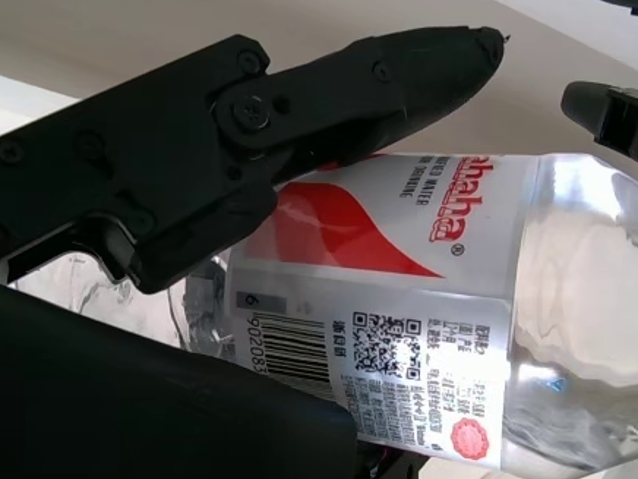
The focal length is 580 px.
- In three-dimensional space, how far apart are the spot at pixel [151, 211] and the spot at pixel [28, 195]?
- About 1.5 cm.
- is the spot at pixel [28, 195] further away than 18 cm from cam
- Nope.
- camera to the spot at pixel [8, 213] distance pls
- I'd say 7.2 cm.
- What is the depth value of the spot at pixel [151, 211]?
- Its depth is about 8.0 cm.
